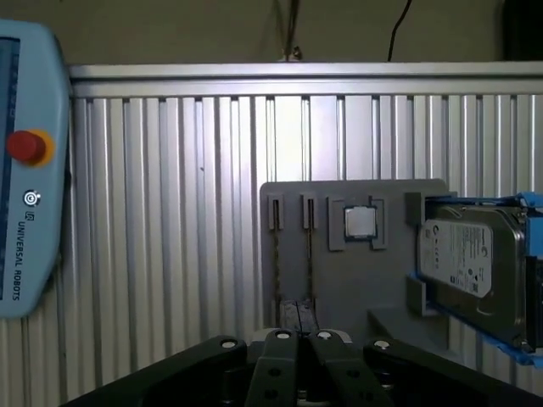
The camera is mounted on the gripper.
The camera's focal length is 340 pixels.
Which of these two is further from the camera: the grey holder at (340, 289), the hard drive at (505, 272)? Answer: The grey holder.
